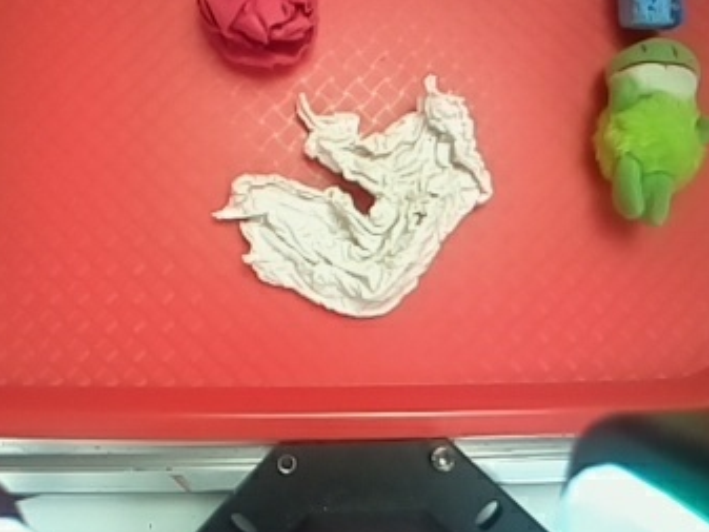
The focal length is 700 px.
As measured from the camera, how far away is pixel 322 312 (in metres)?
0.307

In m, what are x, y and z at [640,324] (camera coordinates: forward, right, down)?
(0.322, 0.130, 0.027)

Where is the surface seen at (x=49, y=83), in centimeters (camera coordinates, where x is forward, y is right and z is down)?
(30.4, -13.9, -8.4)

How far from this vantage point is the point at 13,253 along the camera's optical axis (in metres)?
0.300

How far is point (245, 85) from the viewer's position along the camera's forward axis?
1.021ft

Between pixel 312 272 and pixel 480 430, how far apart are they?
9.7 centimetres

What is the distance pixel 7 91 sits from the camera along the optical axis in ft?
0.994

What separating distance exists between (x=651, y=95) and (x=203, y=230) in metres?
0.203

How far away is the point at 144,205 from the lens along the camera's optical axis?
30.6cm

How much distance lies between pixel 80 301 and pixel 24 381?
1.70 inches

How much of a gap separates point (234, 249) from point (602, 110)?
0.181 m

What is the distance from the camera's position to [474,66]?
0.320 metres

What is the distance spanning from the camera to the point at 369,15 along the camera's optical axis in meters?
0.317

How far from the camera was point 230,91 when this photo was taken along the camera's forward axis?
1.019 feet

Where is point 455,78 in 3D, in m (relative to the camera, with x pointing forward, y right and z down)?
(0.318, 0.047, -0.086)

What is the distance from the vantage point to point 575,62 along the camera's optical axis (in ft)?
1.062

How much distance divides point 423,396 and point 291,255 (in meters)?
0.083

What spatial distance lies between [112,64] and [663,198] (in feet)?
0.826
